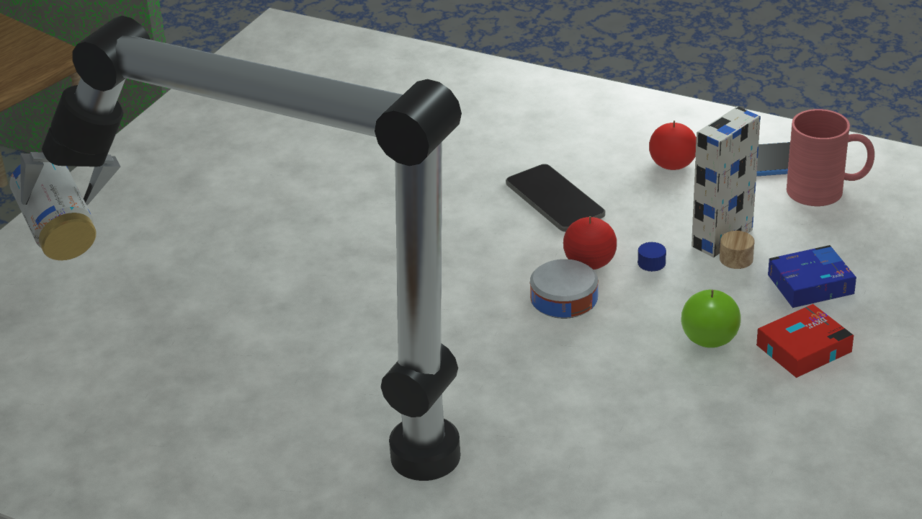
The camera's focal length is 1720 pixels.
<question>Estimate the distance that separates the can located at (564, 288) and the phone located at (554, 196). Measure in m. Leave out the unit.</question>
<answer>0.24</answer>
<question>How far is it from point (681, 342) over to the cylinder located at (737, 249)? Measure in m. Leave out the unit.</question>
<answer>0.17</answer>
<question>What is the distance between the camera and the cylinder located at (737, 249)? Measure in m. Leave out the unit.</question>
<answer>2.18</answer>
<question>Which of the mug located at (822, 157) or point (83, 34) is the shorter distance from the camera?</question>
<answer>mug located at (822, 157)</answer>
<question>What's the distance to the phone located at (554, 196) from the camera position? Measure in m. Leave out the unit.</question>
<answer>2.33</answer>
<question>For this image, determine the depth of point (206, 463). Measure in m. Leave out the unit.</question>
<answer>1.95</answer>
